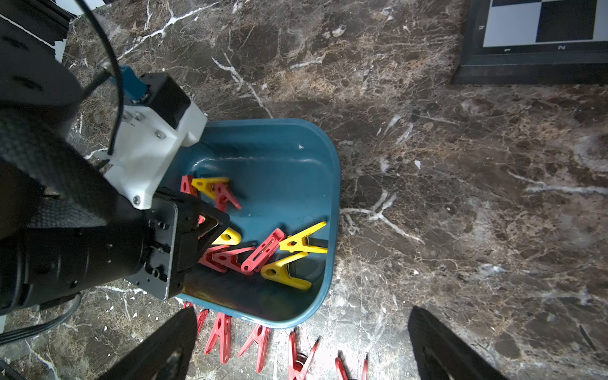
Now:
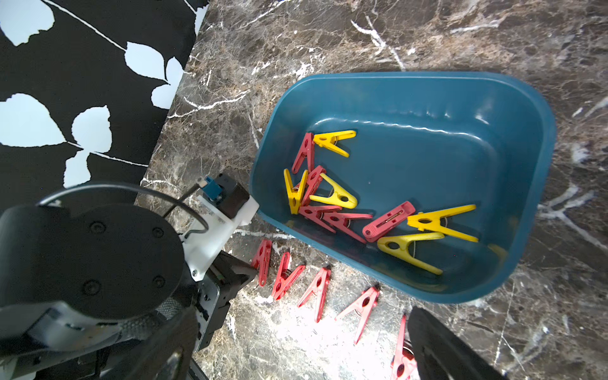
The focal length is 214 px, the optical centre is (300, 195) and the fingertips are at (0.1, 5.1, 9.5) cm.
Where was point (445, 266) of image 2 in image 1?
[313, 278]
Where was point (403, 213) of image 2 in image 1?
[274, 241]
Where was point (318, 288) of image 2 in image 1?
[219, 329]
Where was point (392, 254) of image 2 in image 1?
[273, 280]
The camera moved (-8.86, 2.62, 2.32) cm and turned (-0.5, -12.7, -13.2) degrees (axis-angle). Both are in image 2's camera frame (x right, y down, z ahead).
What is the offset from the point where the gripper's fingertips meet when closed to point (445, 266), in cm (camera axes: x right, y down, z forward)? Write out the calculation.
Match in image 1: (313, 278)
Lens distortion: small
With the camera's turn undone = (313, 278) rotated by (0.5, 12.7, 13.2) degrees = (341, 285)
Parallax in x = 341 - 445 = -104 px
Pixels from centre = 341 - 300 = 41 px
Depth = (focal length * move right - pixels from centre * move ahead) / parallax = (214 * (-8.86) - 41 * 2.32) / (-104) = (-1896.04 - 95.12) / (-104) = -1991.16 / (-104) = 19.1 cm
Right of the camera ≈ 13.0 cm
Down from the camera ≈ 6.0 cm
From the fingertips = (right, down, depth) - fingertips = (13.0, 6.0, 19.1) - (0.1, 5.1, 9.5) = (12.9, 0.9, 9.6) cm
Is that point where the fingertips would close? no
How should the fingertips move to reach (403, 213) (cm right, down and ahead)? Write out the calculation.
Match in image 1: (274, 241)
Lens distortion: small
With the camera's turn undone = (274, 241) rotated by (0.5, 12.7, 13.2) degrees = (312, 237)
Parallax in x = 312 - 403 = -91 px
Pixels from centre = 312 - 300 = 12 px
Depth = (focal length * move right - pixels from centre * move ahead) / parallax = (214 * (-8.86) - 12 * 2.32) / (-91) = (-1896.04 - 27.84) / (-91) = -1923.88 / (-91) = 21.1 cm
Right of the camera = (x - centre x) * depth / focal length = (403 - 300) * 21.1 / 214 = 10.2 cm
Down from the camera = (y - centre y) * depth / focal length = (213 - 195) * 21.1 / 214 = 1.8 cm
From the fingertips = (right, down, depth) - fingertips = (10.2, 1.8, 21.1) - (0.1, 5.1, 9.5) = (10.1, -3.3, 11.6) cm
Is that point where the fingertips would close? no
